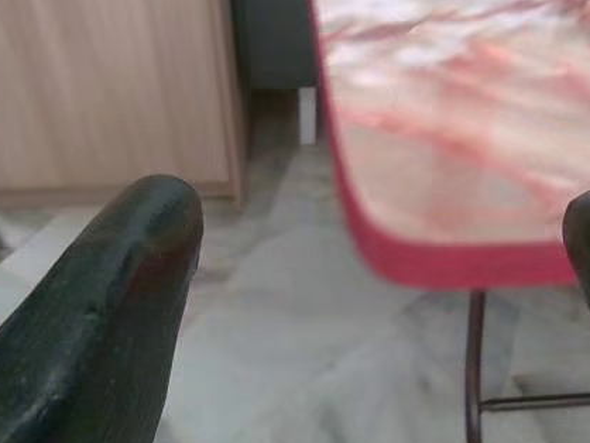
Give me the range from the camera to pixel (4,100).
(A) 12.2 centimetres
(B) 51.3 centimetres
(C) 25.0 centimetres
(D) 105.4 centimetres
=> D
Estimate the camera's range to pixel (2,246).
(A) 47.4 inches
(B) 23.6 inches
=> A
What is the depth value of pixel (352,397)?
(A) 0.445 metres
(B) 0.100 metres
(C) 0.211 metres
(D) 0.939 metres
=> D
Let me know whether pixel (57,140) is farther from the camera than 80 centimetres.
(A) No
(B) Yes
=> B
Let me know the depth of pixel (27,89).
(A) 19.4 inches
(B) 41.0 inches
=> B
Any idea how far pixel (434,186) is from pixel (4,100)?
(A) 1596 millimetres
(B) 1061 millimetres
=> B
